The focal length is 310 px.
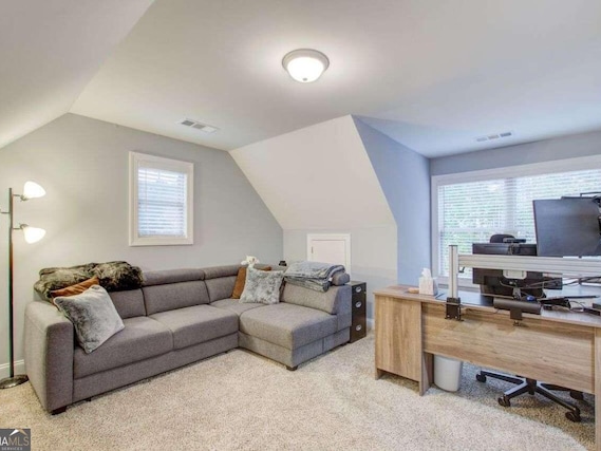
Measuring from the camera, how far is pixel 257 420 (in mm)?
2160

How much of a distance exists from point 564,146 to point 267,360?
14.6 ft

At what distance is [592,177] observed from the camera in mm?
3769

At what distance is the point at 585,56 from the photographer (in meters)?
2.18

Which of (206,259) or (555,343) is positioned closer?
(555,343)

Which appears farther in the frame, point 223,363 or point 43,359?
point 223,363

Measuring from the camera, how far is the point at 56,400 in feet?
7.28

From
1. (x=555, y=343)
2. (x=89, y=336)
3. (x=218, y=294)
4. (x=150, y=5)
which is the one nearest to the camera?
(x=150, y=5)

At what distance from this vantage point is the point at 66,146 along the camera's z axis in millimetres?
3174

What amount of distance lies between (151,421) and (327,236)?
10.4ft

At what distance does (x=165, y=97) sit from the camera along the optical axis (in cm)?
283

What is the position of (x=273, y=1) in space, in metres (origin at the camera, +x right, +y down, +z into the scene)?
(-0.15, -1.19, 1.65)

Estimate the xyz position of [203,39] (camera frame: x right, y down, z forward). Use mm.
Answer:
(-616, -1179, 1973)

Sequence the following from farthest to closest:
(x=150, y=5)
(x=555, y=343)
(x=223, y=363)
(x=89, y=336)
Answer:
(x=223, y=363), (x=89, y=336), (x=555, y=343), (x=150, y=5)

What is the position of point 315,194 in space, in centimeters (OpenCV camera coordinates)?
(21, -43, 439)

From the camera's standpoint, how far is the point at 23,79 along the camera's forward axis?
1.66m

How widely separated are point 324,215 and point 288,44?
281 cm

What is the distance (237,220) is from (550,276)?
372 cm

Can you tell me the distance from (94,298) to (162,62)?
6.41ft

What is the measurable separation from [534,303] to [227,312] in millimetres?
2761

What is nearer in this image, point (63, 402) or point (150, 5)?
point (150, 5)

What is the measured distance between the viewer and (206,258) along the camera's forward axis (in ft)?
14.1

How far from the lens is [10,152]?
2.88 m
